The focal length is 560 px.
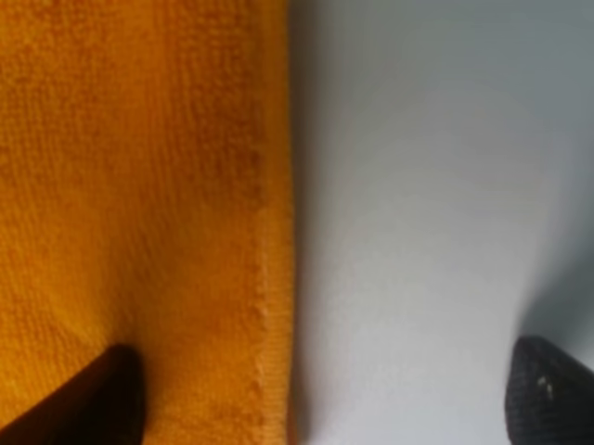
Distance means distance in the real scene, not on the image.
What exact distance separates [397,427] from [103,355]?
6.3cm

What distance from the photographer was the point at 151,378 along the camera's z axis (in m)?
0.11

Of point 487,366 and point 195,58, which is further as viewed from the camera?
point 487,366

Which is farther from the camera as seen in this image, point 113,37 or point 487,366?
point 487,366

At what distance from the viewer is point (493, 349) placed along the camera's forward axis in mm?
114

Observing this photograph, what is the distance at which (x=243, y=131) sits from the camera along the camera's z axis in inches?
3.83

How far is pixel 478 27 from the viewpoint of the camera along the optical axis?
9.6cm

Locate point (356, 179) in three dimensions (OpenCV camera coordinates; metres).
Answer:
(0.011, -0.008, 0.105)

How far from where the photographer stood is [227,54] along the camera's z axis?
0.09m

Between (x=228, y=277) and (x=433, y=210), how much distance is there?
0.04 meters

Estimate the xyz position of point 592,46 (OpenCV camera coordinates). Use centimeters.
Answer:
(5.0, -2.9, 9.5)

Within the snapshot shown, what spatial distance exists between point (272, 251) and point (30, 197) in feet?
0.15

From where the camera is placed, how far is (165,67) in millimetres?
95

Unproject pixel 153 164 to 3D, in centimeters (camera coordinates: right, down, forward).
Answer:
(-2.5, -1.0, 10.0)

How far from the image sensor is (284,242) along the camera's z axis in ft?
0.34

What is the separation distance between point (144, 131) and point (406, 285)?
5.7 centimetres

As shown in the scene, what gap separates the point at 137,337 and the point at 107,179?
0.105ft

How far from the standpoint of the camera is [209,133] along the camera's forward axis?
3.84 inches

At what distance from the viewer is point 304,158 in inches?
4.09
